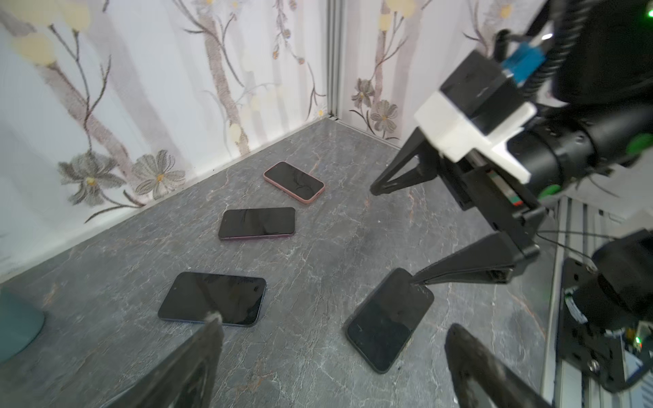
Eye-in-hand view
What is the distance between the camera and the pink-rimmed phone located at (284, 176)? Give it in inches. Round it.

Somewhere near 22 in.

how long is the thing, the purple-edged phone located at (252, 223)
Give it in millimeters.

It's about 146 mm long.

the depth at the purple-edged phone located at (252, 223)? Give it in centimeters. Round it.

About 46 cm from the camera.

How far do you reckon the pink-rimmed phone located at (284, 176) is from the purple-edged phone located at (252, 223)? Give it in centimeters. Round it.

My estimate is 15 cm.

